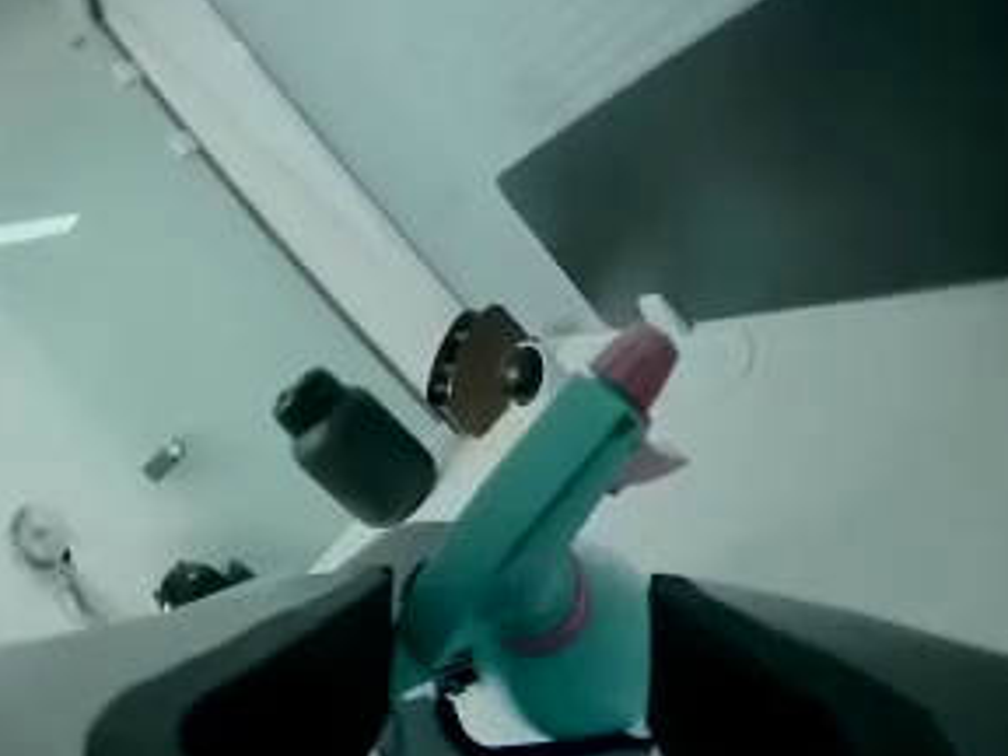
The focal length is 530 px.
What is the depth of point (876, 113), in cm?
27.9
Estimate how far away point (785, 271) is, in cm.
42.1
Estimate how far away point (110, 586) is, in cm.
136.2
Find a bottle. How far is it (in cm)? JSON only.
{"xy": [348, 442], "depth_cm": 62.4}
